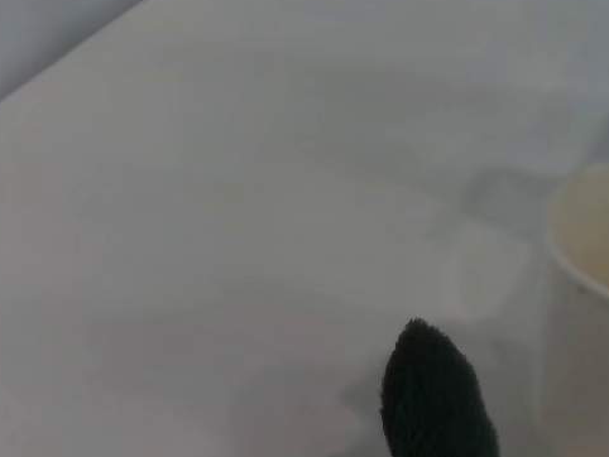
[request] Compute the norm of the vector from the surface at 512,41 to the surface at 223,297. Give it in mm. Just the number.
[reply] 302
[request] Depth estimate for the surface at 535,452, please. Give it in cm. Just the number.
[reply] 25.5
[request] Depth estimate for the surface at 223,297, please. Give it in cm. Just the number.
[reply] 31.7
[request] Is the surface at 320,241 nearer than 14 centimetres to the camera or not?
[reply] no
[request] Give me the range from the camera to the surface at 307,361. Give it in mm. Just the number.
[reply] 288
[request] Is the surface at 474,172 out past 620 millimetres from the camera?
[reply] no
